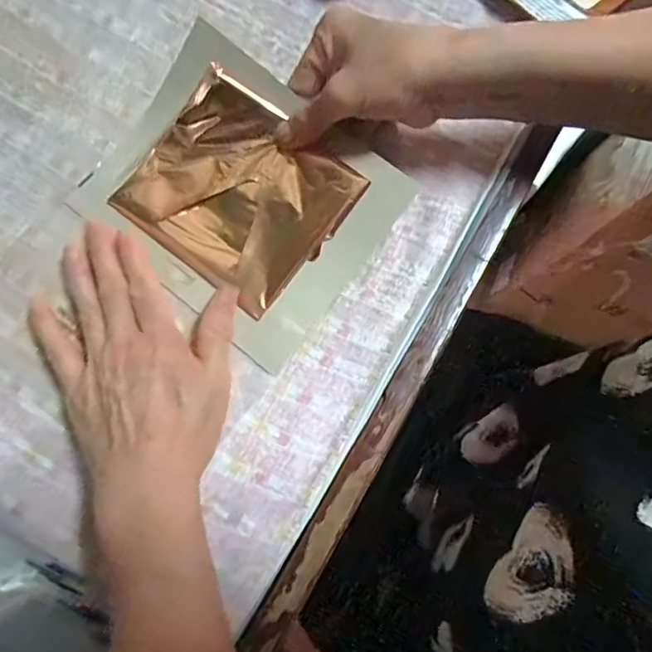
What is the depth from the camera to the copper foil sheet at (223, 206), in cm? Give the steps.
Edges: (161, 134), (316, 255)
Physical size across the line of sight: about 13.7 cm
Size in the image = sqrt((316 - 161)^2 + (255 - 134)^2) = 197 px
Focal length: about 530 px
Depth = focal length * physical size / size in the image = 530 * 13.7 / 197 = 36.9 cm
